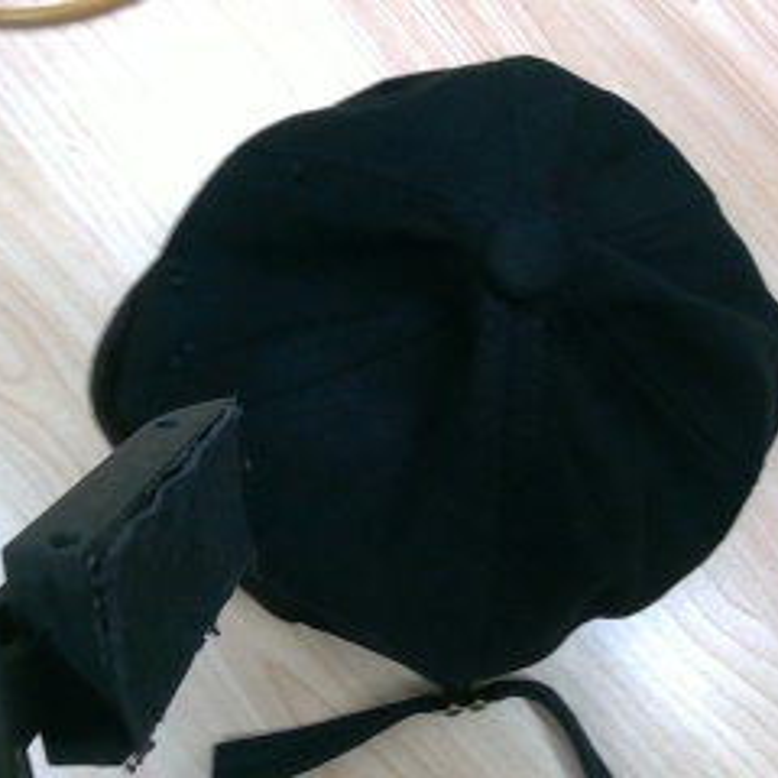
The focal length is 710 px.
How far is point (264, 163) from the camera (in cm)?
15.9
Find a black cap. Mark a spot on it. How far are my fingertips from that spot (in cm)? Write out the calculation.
Where the fingertips would meet: at (521, 429), depth ≈ 11.2 cm
Black cap: at (455, 280), depth ≈ 14.3 cm
Forward = object depth - fingertip depth = 14.3 - 11.2 = 3.1 cm
Right of the fingertips ≈ -1.1 cm
Down from the fingertips ≈ -2.8 cm
Total distance = √(forward² + right² + down²) = √(3.1² + (-1.1)² + (-2.8)²) = 4.3 cm
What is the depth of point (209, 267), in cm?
16.7
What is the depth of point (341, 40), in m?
0.255
